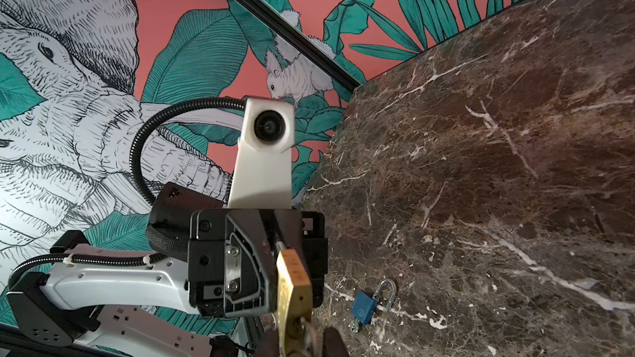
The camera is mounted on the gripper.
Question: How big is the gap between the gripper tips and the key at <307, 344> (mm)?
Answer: 7

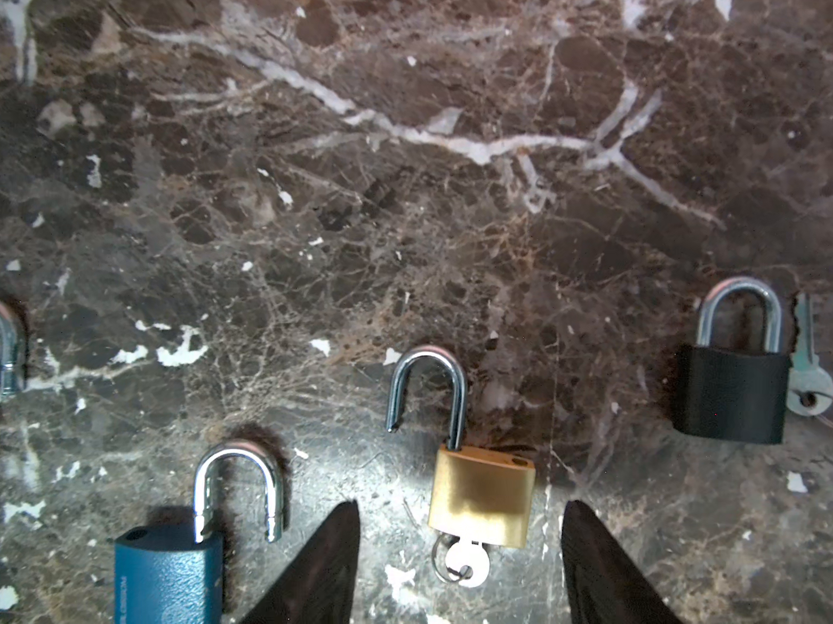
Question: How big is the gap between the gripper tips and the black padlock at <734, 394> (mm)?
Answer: 97

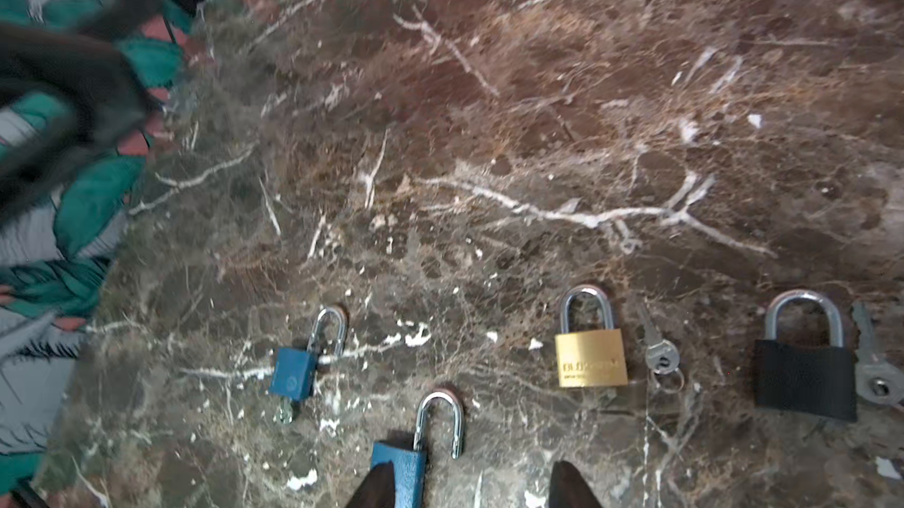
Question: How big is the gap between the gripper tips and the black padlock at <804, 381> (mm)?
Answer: 154

